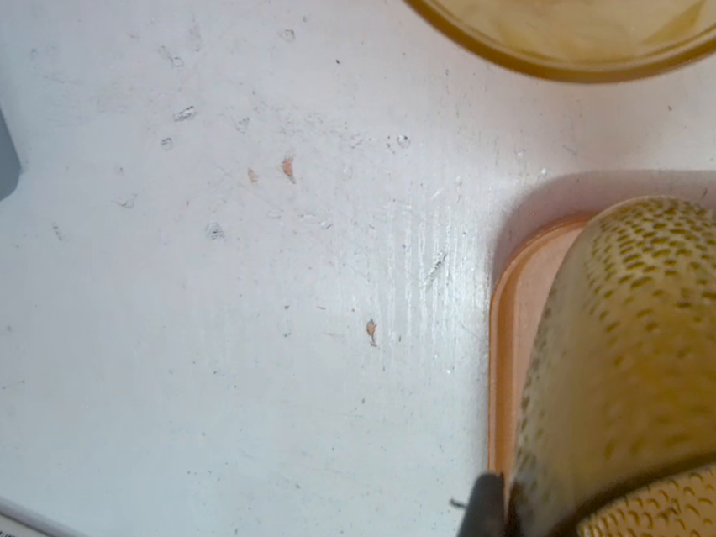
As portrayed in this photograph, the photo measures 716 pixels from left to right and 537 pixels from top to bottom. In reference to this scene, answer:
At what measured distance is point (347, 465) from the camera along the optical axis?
0.250 m

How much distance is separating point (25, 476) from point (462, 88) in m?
0.233

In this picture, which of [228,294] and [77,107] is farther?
[228,294]

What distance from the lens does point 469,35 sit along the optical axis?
8.2cm

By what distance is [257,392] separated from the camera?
0.242m

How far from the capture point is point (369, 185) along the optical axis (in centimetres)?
19.2

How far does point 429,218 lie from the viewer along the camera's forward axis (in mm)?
193

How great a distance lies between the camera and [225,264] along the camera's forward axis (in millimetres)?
218

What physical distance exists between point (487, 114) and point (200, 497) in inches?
7.62

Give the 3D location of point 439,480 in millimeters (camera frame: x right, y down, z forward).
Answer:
(36, 81, 245)

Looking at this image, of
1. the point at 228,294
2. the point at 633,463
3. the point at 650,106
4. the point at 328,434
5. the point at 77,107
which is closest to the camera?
the point at 633,463

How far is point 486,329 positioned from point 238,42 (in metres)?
0.123

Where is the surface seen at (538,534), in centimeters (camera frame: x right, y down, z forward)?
(2.4, 3.2, 7.5)

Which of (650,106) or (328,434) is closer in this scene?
(650,106)

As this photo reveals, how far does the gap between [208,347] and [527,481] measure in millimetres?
171

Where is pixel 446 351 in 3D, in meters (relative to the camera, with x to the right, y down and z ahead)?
(0.035, 0.029, 0.216)

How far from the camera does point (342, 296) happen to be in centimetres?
21.4

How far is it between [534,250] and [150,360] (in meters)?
0.149

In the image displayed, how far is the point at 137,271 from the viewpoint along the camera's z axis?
227mm

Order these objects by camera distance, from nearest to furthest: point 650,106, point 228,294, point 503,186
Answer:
point 650,106, point 503,186, point 228,294

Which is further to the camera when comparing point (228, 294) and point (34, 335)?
point (34, 335)

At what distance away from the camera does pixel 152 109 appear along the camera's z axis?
198 millimetres

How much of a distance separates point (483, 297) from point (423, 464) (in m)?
0.077
